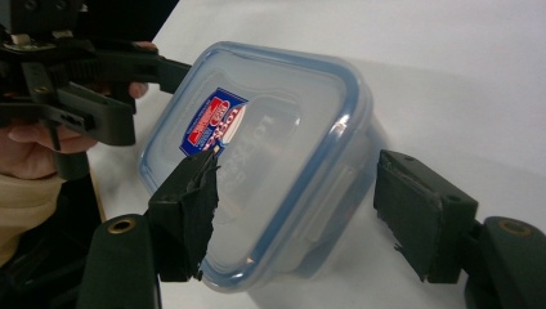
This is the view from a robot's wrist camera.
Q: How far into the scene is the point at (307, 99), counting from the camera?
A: 0.103m.
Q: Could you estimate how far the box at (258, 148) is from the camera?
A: 0.109m.
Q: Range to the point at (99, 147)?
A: 0.381m.
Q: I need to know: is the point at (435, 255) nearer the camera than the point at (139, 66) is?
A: Yep.
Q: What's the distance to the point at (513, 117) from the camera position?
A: 0.104m.
